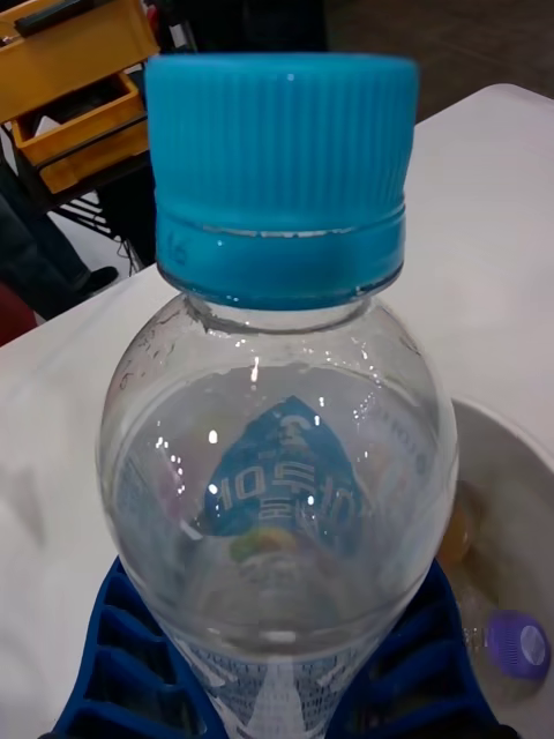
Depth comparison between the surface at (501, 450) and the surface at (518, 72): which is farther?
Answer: The surface at (518, 72)
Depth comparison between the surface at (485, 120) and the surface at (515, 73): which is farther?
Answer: The surface at (515, 73)
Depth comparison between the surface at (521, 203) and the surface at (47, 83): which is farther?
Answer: The surface at (47, 83)
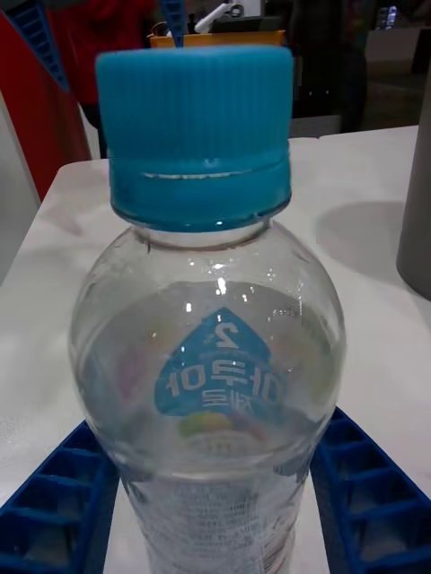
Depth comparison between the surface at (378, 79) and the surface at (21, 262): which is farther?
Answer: The surface at (378, 79)
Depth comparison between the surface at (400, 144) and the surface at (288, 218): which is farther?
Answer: The surface at (400, 144)
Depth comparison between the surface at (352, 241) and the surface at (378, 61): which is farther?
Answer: The surface at (378, 61)
